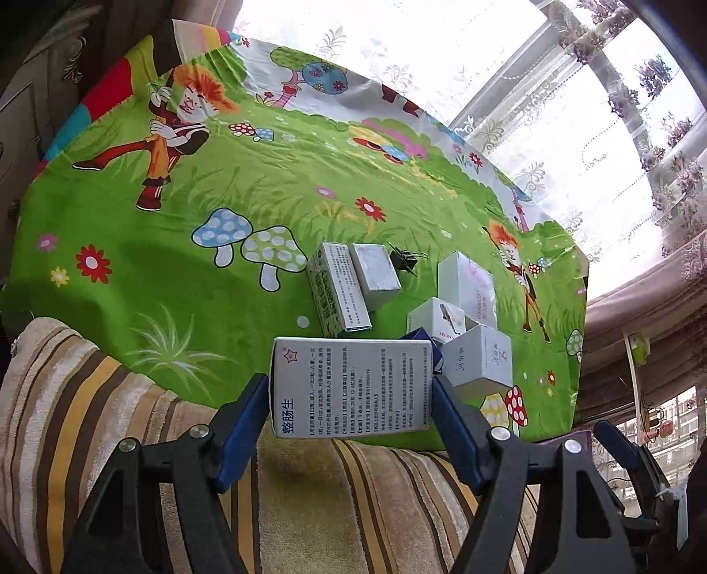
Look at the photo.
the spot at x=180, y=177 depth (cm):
20.9
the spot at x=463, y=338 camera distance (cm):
18.8
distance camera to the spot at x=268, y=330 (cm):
19.2
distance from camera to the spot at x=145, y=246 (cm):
16.8
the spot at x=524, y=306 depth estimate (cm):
39.3
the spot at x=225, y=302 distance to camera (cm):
18.4
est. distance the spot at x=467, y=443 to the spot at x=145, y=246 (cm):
23.8
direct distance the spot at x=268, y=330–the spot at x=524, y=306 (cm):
40.8
